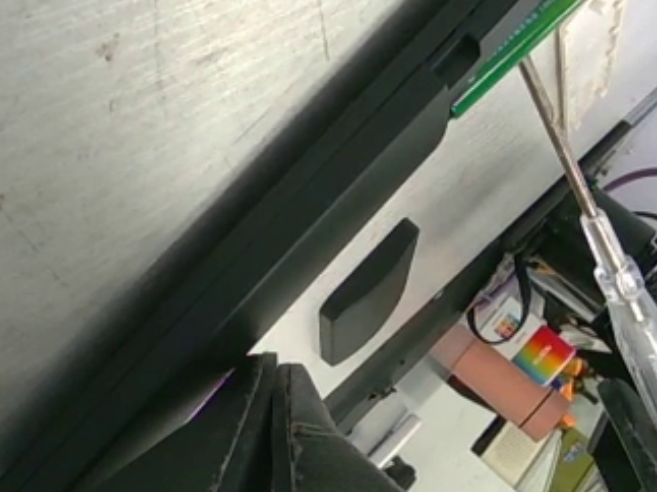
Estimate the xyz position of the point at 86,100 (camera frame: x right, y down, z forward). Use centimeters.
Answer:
(-2.4, -1.5, 8.0)

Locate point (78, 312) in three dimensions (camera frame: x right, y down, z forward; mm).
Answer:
(-34, 9, 108)

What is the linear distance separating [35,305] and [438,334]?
435mm

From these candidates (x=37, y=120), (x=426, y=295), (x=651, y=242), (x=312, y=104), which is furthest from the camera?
(x=651, y=242)

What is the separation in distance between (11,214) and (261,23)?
0.038 m

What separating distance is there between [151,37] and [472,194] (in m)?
0.221

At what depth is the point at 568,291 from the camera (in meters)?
0.529

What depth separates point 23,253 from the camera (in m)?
0.089

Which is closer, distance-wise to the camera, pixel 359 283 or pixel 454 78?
pixel 454 78

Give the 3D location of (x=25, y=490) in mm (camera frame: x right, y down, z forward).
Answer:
(-44, 36, 114)

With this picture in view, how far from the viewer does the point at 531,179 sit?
393 mm

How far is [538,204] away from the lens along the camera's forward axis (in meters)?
0.479

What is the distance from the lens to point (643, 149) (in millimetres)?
812

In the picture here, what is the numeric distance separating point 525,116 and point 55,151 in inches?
8.64

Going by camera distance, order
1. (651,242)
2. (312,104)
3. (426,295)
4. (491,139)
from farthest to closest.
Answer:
(651,242), (426,295), (491,139), (312,104)

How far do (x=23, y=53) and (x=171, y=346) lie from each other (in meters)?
0.061

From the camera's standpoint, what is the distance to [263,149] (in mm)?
122

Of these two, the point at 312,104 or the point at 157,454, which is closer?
the point at 157,454

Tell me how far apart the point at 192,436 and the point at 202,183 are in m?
0.035

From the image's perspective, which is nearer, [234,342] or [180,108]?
[180,108]

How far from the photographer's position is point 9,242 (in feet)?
0.280

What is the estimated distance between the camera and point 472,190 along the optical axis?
0.285 m

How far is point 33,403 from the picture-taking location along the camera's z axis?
0.115 m
